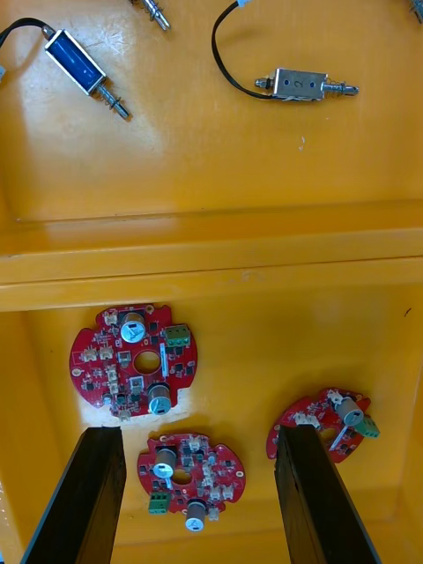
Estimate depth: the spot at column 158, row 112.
8.2 inches
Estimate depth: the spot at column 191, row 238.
7.0 inches
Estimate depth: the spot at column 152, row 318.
9.6 inches
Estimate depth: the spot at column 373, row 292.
9.9 inches
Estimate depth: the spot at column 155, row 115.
8.2 inches
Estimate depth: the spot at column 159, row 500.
11.4 inches
